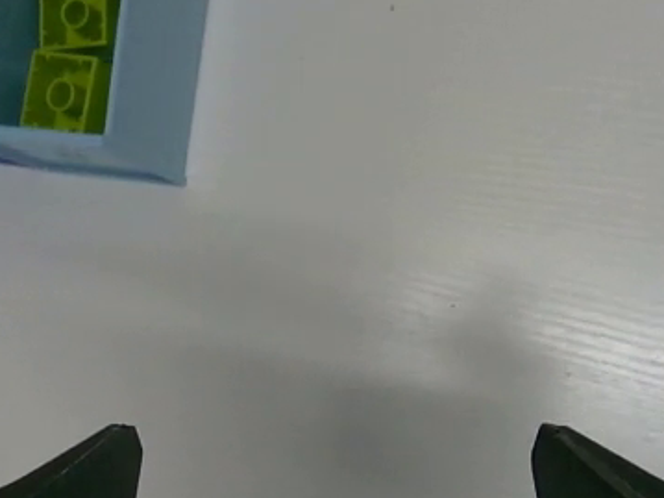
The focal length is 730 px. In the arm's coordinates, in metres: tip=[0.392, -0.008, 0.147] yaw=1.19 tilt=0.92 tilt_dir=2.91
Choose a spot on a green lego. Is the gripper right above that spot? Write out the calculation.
Green lego: pixel (65, 99)
Where the gripper would land: (412, 406)
Error right in the picture ≈ -0.136 m
Error up in the picture ≈ 0.127 m
Picture right, in the arm's axes = (cos(yaw), sin(yaw)) = (cos(1.19), sin(1.19)) = (0.372, 0.928)
Picture up, in the arm's axes = (-sin(yaw), cos(yaw)) = (-0.928, 0.372)
Move = error right * picture right + error up * picture up = -0.136 * (0.372, 0.928) + 0.127 * (-0.928, 0.372) = (-0.168, -0.079) m
Target = tip + move = (0.392, -0.008) + (-0.168, -0.079) = (0.224, -0.087) m
Length of the move = sqrt((-0.168)^2 + (-0.079)^2) = 0.186 m
Lined up (within 0.02 m)? 0.186 >= 0.02, so no
